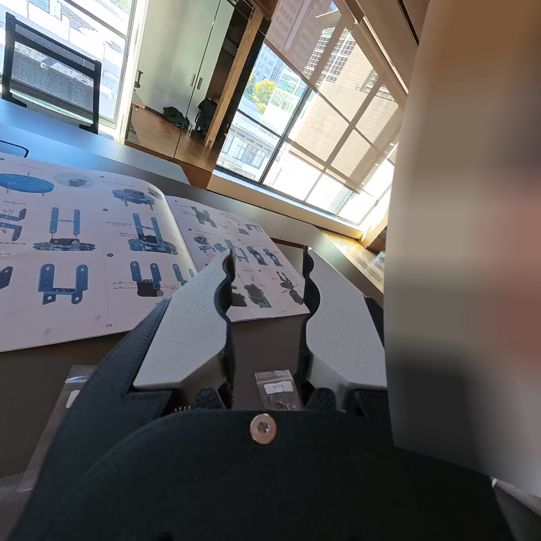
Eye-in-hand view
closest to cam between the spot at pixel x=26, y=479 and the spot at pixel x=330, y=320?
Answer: spot at pixel x=330, y=320
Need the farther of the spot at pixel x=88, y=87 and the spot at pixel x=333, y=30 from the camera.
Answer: spot at pixel x=333, y=30
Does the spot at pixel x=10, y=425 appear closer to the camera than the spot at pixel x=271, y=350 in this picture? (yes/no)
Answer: yes
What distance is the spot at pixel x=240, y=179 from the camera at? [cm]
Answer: 383.6
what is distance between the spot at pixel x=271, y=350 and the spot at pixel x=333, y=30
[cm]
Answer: 422.7
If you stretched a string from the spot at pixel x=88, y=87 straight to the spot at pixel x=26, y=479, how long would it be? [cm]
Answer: 231.5
